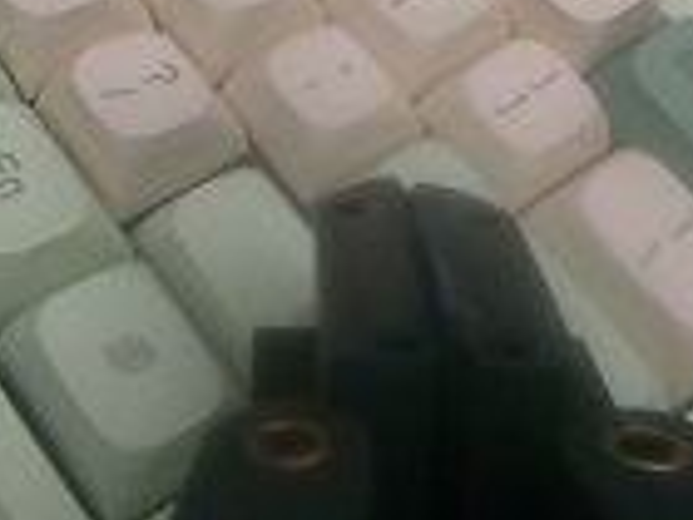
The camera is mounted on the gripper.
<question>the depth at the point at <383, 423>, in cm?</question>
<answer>Approximately 7.6 cm</answer>
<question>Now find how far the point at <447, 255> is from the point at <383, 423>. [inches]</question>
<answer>Approximately 0.7 in</answer>
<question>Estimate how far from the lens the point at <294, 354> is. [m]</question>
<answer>Approximately 0.084 m</answer>
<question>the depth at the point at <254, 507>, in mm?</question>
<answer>Approximately 64 mm</answer>
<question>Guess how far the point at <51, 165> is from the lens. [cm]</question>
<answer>Approximately 11.0 cm</answer>
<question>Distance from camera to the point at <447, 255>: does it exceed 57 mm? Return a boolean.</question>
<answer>True</answer>
